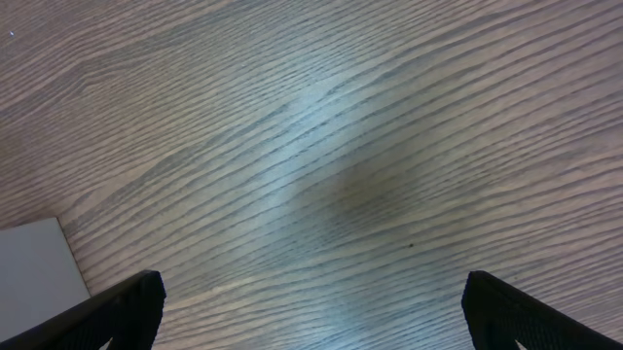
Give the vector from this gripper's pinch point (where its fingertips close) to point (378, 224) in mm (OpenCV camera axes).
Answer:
(56, 6, 158)

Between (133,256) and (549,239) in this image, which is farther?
(133,256)

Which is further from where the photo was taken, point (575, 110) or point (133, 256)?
point (133, 256)

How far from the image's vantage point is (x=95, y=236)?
0.914 ft

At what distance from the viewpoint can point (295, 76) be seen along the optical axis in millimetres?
248

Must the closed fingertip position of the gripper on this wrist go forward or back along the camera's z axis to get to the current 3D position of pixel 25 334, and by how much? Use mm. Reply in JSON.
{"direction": "back", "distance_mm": 36}

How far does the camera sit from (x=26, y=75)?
270 millimetres

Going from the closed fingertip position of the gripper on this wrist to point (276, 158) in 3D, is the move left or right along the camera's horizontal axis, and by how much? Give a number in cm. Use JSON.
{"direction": "left", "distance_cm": 2.5}

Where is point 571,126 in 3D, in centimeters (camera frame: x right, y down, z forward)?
(19.6, -3.5, 23.2)

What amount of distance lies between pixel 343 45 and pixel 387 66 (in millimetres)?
38

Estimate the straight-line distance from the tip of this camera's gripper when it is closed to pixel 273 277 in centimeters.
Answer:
18.2

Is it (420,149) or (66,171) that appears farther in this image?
(66,171)

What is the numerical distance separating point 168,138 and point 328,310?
19.7cm

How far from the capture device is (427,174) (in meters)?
0.25

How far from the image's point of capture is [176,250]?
27.2 centimetres

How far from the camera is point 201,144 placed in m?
0.26

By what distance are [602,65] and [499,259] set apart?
159 millimetres

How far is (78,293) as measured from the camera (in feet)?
0.90

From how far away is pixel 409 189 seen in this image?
248 mm

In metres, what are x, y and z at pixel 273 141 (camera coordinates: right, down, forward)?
(-0.029, -0.026, 0.255)

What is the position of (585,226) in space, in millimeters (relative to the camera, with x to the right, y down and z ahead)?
(211, 40, 238)

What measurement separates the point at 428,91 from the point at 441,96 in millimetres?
10

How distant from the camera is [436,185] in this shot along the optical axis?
0.25m

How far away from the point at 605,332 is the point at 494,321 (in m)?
0.26

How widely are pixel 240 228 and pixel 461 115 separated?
7.76 inches
